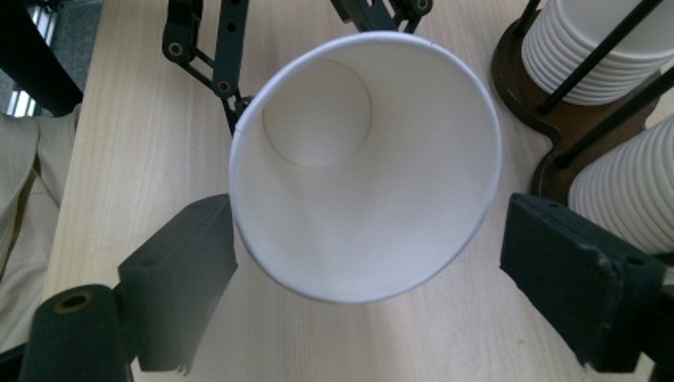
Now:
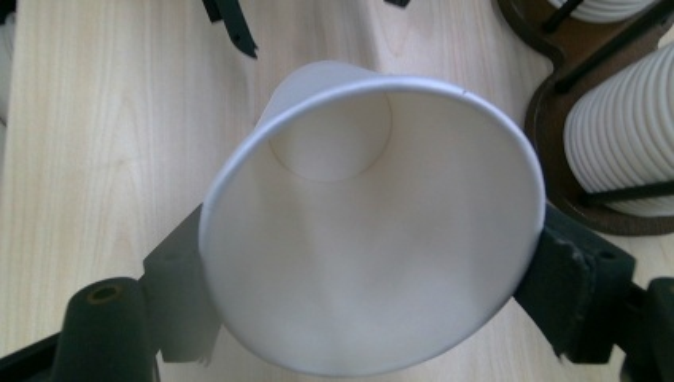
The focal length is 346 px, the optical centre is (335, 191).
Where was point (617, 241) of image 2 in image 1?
hidden
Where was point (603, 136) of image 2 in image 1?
[604, 208]
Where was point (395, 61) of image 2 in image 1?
hidden
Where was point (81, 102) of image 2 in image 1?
[128, 179]
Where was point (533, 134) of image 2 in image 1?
hidden
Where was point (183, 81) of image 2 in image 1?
[218, 160]
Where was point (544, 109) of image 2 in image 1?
[547, 182]
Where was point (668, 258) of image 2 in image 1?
out of view
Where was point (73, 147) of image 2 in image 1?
[117, 219]
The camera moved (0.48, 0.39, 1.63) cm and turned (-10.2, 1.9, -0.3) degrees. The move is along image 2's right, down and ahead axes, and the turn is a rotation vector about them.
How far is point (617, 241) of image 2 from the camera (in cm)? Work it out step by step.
Match in image 1: hidden, so can't triangulate
Depth ≈ 18.9 cm
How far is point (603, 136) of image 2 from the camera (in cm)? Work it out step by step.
Match in image 1: (604, 208)
Lens distortion: small
Corrected for the turn = (604, 208) rotated by (10.2, -1.9, 0.3) degrees = (588, 148)
Shift in x = 588 - 603 = -15 px
Pixels from centre = 588 - 335 = 253 px
Depth = (focal length × move right - pixels from centre × move ahead) / shift = (346 × 0.48 - 253 × 1.63) / (-15) = (166.08 - 412.39) / (-15) = -246.31 / (-15) = 16.4 cm
